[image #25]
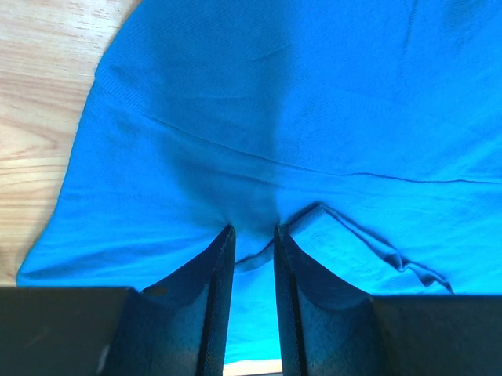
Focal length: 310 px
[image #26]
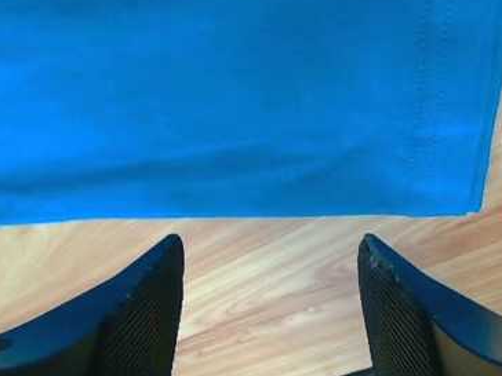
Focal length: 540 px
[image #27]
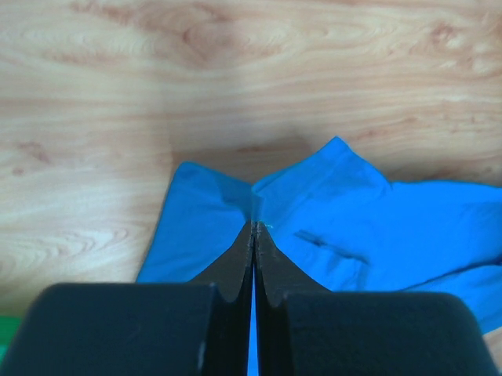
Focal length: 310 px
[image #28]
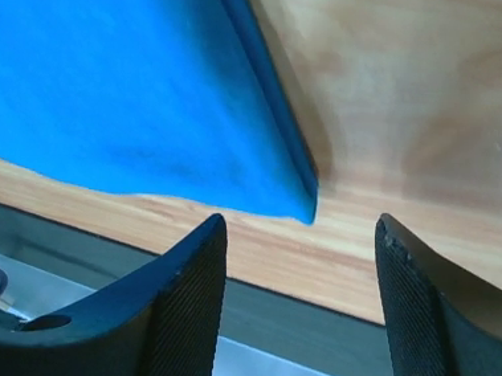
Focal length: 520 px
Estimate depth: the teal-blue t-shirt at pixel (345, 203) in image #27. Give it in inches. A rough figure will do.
About 14 in
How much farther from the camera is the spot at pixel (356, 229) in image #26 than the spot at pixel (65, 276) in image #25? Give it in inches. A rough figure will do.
2 in
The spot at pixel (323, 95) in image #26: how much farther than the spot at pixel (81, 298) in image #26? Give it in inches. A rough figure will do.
About 3 in
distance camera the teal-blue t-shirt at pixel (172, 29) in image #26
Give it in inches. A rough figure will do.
About 7 in
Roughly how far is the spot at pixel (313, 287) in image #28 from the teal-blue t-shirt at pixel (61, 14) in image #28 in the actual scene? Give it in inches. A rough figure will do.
About 7 in
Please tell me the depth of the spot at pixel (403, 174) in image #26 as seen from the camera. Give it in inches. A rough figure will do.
About 8 in
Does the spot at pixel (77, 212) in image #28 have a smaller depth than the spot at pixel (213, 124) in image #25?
No
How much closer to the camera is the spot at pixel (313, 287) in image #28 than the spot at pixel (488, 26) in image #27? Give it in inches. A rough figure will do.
6 in
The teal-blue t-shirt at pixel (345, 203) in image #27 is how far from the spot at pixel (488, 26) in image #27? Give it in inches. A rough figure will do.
About 12 in
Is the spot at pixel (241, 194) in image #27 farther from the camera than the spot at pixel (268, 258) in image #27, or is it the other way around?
The spot at pixel (241, 194) in image #27
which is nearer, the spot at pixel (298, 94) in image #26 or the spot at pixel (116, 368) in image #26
The spot at pixel (116, 368) in image #26
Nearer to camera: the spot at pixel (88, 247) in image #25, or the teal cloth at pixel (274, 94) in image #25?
The teal cloth at pixel (274, 94) in image #25
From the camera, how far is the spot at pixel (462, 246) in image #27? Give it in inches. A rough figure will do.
About 18 in
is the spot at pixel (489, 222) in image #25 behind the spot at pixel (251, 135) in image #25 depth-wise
Yes
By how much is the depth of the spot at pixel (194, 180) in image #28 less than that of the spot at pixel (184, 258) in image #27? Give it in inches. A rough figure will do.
5 in
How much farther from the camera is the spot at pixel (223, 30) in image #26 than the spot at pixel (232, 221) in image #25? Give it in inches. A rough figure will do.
1 in
